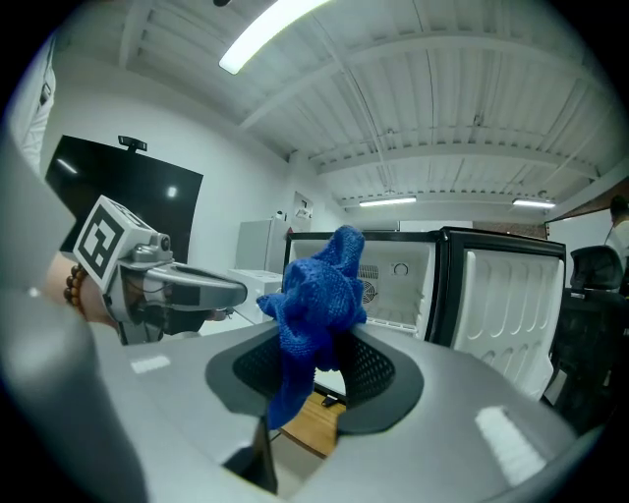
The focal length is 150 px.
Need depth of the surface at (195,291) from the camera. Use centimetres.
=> 11.4 centimetres.
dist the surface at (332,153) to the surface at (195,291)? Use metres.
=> 2.704 metres.
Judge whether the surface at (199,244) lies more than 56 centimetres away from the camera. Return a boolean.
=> True
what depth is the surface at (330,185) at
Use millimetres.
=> 3296 millimetres.
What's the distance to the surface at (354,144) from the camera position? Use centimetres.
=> 196.0 centimetres.
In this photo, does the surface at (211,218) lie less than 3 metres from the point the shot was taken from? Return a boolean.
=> True
